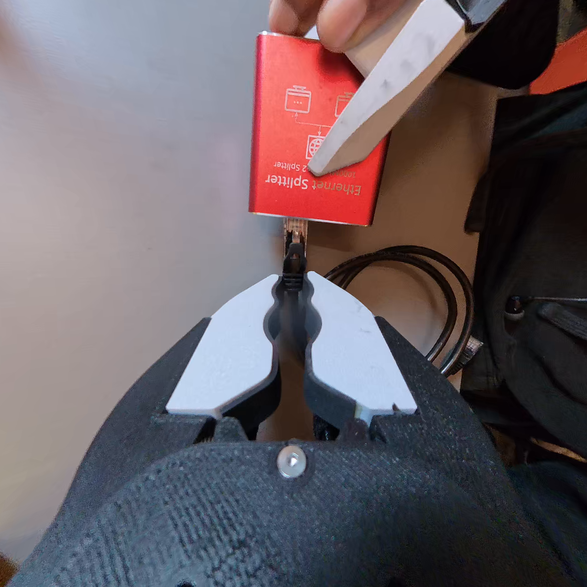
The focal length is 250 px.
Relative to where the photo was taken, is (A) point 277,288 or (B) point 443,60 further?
(A) point 277,288

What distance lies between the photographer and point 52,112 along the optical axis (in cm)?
10.6

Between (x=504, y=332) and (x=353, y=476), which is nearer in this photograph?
(x=353, y=476)

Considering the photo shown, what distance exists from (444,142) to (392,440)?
0.743 feet

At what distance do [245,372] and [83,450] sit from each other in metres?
0.116

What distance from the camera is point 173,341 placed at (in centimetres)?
13.4

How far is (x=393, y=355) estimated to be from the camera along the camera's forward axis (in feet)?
0.259

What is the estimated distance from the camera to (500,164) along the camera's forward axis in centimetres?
20.8

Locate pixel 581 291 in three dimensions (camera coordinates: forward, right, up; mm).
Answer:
(176, 206, 2)

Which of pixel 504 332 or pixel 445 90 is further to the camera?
pixel 504 332

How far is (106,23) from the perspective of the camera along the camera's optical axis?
0.110 m

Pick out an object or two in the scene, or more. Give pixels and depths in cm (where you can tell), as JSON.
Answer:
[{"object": "dark sleeve", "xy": [540, 222], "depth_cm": 18.9}, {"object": "black ethernet cord", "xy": [291, 276]}, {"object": "red metal switch box", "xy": [317, 133], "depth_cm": 9.9}]

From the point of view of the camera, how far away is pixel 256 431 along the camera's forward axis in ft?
0.510

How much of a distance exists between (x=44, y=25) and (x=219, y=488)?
18.2 centimetres

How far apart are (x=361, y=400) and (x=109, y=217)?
134 millimetres

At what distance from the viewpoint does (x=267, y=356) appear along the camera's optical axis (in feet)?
0.256

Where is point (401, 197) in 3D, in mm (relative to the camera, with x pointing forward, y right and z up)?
(184, 81, 71)

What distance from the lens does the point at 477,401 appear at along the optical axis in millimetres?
294
